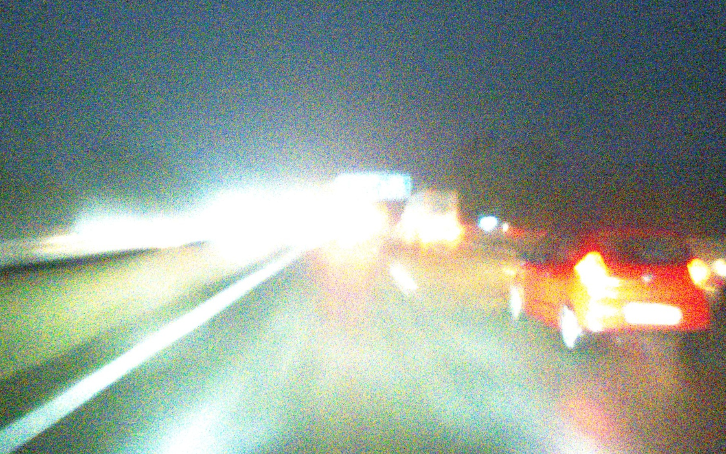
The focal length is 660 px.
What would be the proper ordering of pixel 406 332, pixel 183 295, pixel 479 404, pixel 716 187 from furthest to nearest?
pixel 183 295 > pixel 406 332 > pixel 716 187 > pixel 479 404

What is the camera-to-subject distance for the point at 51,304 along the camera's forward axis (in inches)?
301

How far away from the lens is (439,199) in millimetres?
51294

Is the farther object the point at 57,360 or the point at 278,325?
the point at 278,325

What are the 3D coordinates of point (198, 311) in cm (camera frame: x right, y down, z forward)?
(-269, 132, 1072)

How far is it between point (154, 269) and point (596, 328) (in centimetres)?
773

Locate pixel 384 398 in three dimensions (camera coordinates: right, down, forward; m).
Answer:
(0.19, 1.44, 5.81)

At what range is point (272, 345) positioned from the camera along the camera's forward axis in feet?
26.5

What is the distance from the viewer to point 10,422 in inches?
197

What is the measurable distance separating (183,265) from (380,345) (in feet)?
22.7

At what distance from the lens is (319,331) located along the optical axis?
9.04 m

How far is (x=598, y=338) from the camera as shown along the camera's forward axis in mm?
7039

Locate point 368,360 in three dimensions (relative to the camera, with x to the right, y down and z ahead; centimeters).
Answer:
(6, 141, 733)

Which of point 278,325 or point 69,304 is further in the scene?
point 278,325

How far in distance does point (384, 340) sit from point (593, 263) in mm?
2815

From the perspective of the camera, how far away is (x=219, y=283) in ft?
50.6

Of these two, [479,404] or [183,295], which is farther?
[183,295]

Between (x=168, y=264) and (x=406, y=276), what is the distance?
7412mm

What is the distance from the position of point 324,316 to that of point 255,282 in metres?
6.01

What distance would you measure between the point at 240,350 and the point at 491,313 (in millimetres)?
5103

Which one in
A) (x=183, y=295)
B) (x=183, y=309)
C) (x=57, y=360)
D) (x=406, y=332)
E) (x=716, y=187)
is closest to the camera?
(x=716, y=187)

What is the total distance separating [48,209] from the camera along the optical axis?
61.4m

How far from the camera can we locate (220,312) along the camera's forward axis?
438 inches
